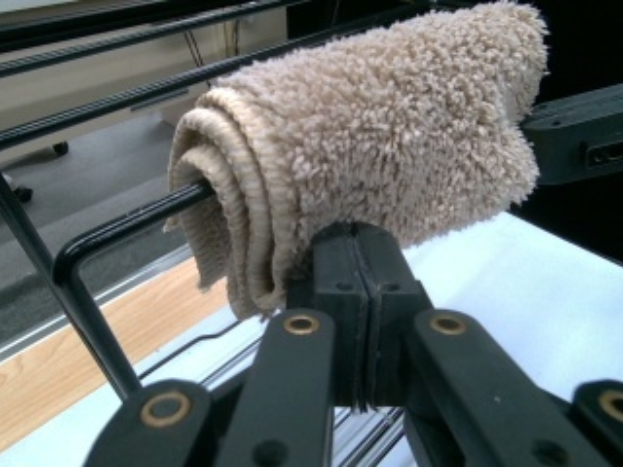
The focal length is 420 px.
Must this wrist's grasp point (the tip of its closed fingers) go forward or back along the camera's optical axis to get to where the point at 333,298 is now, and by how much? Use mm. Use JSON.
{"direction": "back", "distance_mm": 36}

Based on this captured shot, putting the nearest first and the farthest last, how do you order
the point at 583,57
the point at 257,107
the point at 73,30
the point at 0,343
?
1. the point at 257,107
2. the point at 73,30
3. the point at 583,57
4. the point at 0,343

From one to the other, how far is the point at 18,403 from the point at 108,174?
148.8cm

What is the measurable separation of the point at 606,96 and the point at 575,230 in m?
1.249

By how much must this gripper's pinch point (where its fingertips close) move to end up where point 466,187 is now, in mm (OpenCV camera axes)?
(40, -22, 16)

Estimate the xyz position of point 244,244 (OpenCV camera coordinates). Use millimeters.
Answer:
(-16, 2, 98)

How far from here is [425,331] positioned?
0.220ft

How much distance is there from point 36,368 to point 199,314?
0.477 ft

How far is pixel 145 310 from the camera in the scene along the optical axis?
1.353ft

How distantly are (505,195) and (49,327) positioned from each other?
4.131ft

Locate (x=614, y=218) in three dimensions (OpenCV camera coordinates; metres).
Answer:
(0.790, -0.038, 1.109)

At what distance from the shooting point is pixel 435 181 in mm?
126

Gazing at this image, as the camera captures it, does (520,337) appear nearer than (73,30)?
Yes

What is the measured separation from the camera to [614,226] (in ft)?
3.680

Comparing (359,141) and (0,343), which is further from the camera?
(0,343)

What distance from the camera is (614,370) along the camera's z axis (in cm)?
35.0

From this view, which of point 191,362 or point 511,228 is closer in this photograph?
point 191,362

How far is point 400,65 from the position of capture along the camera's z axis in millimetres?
119

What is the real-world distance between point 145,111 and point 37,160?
2.244 ft

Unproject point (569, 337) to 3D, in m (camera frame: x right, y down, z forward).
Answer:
(0.228, 0.092, 0.375)

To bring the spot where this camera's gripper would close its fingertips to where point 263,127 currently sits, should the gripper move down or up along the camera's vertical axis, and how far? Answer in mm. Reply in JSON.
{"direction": "up", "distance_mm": 30}

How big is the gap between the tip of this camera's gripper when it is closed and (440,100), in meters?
0.055

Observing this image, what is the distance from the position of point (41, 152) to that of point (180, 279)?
5.622ft

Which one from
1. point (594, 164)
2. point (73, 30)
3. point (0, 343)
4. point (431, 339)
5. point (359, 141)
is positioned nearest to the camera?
point (431, 339)

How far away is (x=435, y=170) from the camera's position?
12.5 centimetres

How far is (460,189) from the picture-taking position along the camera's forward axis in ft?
0.429

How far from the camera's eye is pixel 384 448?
30.0 cm
